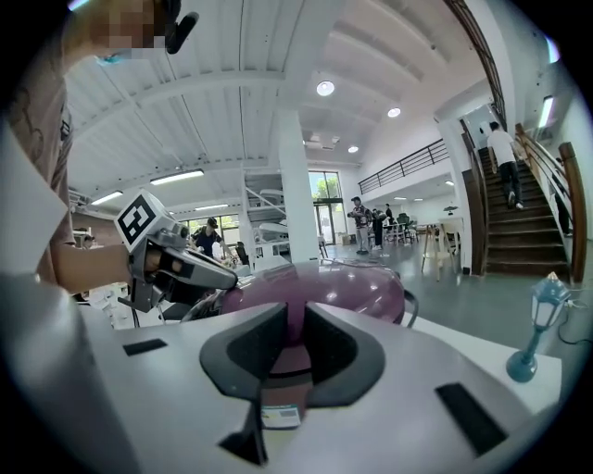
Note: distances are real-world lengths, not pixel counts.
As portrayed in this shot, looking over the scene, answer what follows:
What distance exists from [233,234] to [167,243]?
6078mm

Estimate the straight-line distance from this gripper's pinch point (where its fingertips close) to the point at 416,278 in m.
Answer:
2.434

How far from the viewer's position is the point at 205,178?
3.162m

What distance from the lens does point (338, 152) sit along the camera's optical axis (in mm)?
6622

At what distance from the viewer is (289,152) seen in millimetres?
1407

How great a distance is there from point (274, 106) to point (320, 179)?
5.643 meters

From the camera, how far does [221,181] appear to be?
11.851 ft

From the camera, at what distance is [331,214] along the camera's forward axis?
690.2 centimetres

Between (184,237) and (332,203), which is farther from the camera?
(332,203)

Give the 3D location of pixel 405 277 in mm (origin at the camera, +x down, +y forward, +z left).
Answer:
(662, 1794, -1689)

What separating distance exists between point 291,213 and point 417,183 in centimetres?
617.6

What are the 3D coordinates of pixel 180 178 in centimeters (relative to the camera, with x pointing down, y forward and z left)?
(-113.1, 221.5, 232.0)

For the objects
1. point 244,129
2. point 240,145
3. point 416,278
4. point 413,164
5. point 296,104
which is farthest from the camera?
point 413,164

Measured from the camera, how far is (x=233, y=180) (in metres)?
3.658

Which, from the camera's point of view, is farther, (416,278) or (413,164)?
(413,164)

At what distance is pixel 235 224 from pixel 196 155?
370.2 cm

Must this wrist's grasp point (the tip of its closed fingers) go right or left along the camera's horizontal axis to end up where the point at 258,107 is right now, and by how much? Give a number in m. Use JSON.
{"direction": "left", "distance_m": 0.520}

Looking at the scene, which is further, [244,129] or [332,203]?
[332,203]

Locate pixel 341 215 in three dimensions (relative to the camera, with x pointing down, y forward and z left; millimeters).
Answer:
(-986, 6886, -2301)

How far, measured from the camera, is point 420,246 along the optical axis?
328.9cm

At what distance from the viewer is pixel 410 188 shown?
4974 mm

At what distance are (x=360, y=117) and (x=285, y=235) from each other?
21.537ft

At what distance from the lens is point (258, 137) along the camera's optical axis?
220.5 centimetres

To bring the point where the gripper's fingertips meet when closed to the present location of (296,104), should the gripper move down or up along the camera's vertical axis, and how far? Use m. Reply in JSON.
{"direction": "up", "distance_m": 1.663}

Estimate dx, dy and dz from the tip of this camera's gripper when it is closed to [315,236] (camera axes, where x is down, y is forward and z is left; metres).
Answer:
(-0.033, 1.320, -0.206)

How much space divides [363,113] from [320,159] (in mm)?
2902

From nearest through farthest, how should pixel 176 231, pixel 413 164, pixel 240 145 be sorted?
pixel 176 231 → pixel 240 145 → pixel 413 164
